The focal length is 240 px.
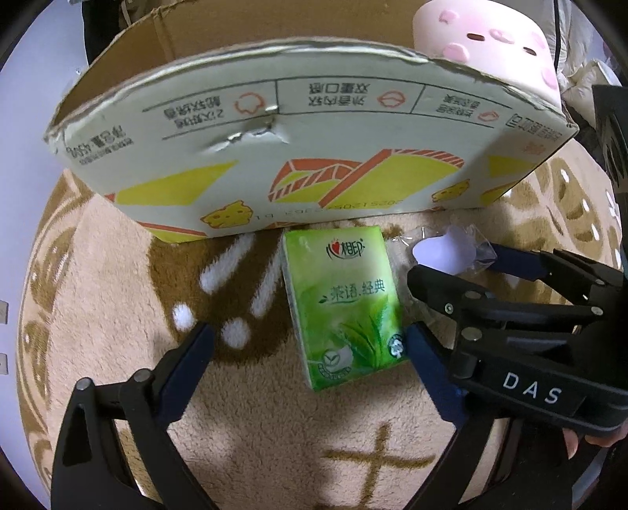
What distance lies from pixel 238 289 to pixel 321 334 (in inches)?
2.41

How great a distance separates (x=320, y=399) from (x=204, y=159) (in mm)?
129

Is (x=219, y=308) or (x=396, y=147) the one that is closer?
(x=396, y=147)

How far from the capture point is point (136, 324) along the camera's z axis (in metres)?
0.125

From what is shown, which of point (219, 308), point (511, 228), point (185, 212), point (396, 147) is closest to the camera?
point (396, 147)

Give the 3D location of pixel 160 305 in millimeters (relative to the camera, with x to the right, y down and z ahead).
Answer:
(-95, 32, 130)

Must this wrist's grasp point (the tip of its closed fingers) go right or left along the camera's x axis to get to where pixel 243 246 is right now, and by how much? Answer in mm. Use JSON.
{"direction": "left", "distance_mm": 41}

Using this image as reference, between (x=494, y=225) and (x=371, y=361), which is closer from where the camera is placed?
(x=371, y=361)

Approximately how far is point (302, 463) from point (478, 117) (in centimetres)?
19.0

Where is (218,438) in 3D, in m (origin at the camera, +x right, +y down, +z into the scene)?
(-0.055, 0.110, 0.106)

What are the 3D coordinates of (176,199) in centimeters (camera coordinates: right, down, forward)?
(-5.7, -2.4, 9.0)

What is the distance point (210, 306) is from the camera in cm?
13.2

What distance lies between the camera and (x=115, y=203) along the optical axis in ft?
0.260

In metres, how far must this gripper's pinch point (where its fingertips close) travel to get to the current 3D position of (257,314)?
0.030

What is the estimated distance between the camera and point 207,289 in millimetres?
135

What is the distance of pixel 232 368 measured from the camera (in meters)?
0.123

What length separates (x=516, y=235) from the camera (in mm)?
151

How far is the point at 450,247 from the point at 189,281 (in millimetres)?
160

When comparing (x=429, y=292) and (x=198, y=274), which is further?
(x=198, y=274)

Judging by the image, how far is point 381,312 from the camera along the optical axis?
0.348 ft

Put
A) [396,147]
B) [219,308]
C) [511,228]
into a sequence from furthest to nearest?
1. [511,228]
2. [219,308]
3. [396,147]

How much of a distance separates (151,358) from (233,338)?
0.195 ft

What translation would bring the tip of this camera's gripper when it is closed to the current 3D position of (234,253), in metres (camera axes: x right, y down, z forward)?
(-0.046, -0.036, 0.012)

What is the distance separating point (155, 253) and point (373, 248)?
0.136m

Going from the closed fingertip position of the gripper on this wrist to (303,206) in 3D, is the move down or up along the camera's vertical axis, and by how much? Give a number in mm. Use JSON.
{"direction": "up", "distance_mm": 60}

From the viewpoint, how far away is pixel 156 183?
2.98 inches

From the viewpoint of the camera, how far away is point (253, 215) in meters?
0.121
